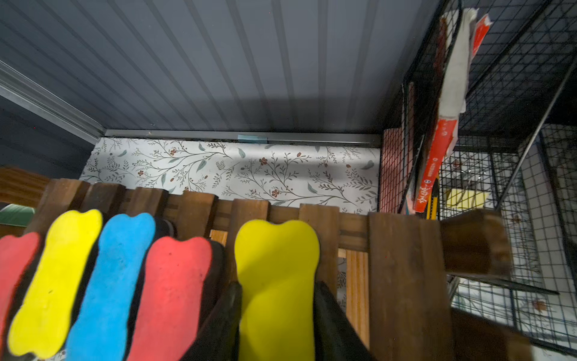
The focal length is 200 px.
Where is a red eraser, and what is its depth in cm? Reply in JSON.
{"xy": [175, 281], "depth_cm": 9.9}
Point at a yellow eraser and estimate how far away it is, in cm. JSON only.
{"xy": [276, 274], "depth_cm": 8.9}
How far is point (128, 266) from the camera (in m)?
0.108
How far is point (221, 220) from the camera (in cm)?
13.3
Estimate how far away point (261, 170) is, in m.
0.446
